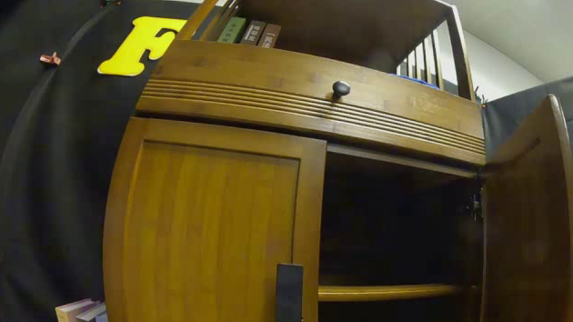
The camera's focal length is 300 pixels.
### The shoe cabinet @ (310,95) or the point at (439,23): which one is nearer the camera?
shoe cabinet @ (310,95)

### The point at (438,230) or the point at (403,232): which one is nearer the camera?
point at (438,230)

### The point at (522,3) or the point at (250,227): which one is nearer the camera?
point at (250,227)

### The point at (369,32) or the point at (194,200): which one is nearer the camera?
point at (194,200)

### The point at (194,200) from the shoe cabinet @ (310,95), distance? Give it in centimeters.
22.5

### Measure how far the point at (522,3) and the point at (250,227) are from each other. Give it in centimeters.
267.6

